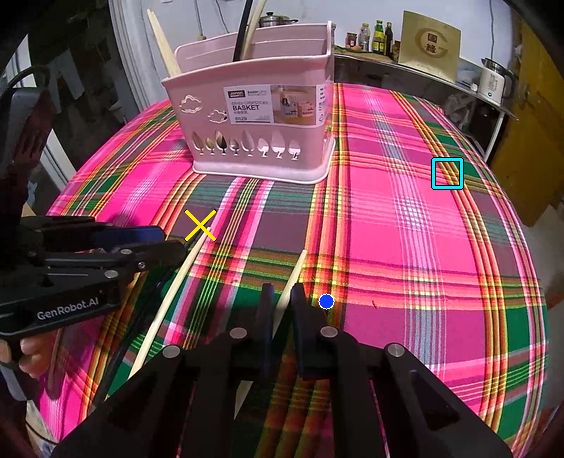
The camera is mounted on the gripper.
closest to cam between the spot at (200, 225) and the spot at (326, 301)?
the spot at (326, 301)

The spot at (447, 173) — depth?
around 18.3 cm

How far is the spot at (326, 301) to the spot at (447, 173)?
around 20.3 cm

